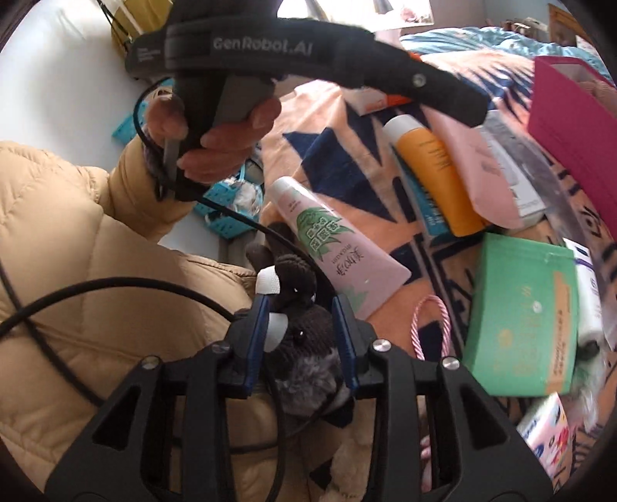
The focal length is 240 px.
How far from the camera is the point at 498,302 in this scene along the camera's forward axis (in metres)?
0.099

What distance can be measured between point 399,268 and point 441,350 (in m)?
0.064

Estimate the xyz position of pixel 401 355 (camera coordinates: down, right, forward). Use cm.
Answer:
(3.9, 3.5, 6.9)

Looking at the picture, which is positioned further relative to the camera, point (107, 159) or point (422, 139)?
point (107, 159)

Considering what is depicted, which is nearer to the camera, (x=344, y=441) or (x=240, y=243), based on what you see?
(x=344, y=441)

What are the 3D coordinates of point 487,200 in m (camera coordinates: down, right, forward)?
(-0.027, 0.121, 0.115)

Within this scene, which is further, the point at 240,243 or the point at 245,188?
the point at 240,243

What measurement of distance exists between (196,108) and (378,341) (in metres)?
0.139

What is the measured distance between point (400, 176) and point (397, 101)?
5.36 inches

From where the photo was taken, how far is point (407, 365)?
64mm

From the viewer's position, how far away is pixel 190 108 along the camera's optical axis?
10.5 centimetres

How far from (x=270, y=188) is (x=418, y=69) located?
0.185 metres

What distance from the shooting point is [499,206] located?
0.361ft

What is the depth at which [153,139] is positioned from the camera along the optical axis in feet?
0.431

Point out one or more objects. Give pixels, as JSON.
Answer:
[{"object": "dark plush toy", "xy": [299, 340]}]

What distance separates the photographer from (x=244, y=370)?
0.072m

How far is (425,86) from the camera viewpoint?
6.5cm

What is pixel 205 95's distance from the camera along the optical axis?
0.320 feet
